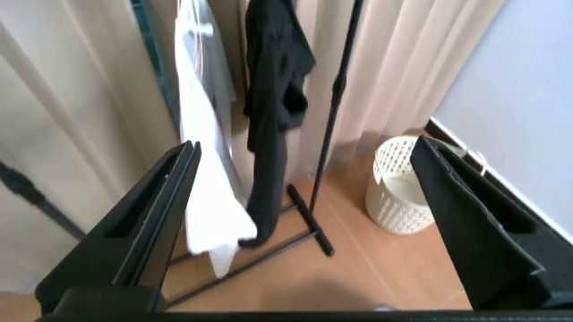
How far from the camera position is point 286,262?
131.4cm

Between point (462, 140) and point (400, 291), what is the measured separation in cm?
91.4

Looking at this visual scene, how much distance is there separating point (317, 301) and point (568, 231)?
46.10 inches

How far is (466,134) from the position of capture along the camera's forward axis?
1.579 metres

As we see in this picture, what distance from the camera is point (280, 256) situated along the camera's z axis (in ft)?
4.373

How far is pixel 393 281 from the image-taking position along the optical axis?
125.8 centimetres

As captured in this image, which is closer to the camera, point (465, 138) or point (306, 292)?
point (306, 292)

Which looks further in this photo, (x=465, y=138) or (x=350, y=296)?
(x=465, y=138)

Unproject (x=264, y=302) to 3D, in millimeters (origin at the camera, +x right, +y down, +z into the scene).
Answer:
(-79, 594, 1203)

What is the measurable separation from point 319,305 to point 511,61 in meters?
1.335

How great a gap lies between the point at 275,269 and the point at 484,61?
1.365 meters

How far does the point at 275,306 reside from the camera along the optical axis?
1.185 m

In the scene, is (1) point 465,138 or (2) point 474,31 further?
(1) point 465,138

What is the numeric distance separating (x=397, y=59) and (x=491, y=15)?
44.9cm

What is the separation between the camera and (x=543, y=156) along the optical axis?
4.176 feet

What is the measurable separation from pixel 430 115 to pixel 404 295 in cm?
98.2

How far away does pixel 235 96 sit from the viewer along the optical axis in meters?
0.867

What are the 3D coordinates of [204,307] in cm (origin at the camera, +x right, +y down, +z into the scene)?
(-32.0, 59.9, 117.3)

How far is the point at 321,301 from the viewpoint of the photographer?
120.3 centimetres

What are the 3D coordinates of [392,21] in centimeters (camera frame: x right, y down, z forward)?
(36.4, -46.1, 97.1)

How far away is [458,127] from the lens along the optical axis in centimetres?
160.5
